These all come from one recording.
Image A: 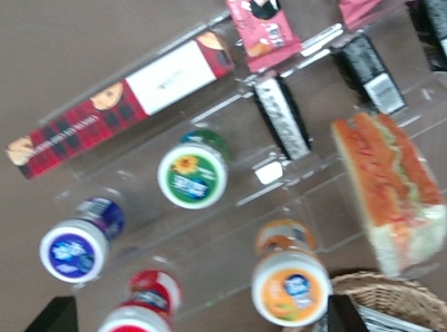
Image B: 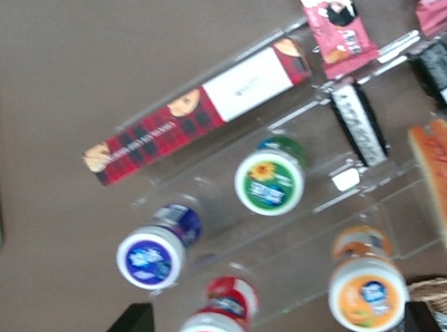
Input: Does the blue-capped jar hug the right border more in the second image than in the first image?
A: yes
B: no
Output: A
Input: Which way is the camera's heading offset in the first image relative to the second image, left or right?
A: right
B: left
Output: A
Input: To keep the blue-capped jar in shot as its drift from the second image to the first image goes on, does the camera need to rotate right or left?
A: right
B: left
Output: B
